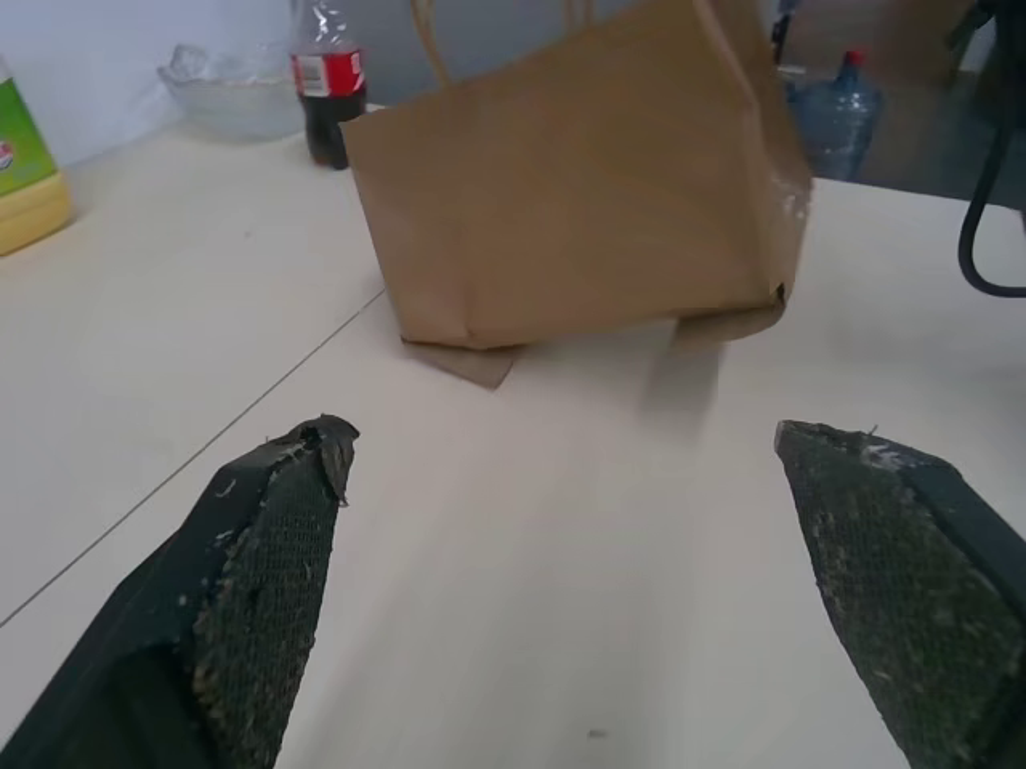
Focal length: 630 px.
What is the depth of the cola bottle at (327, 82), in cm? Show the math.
True span: about 5.4 cm
Edge pixels: (298, 88), (362, 77)
Span in the image = sqrt((362 - 298)^2 + (88 - 77)^2) = 65 px
Distance from the camera = focal length * true span / span in the image = 630 * 5.4 / 65 = 52.3 cm
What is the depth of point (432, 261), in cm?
32.0
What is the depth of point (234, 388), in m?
0.345
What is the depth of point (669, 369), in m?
0.343
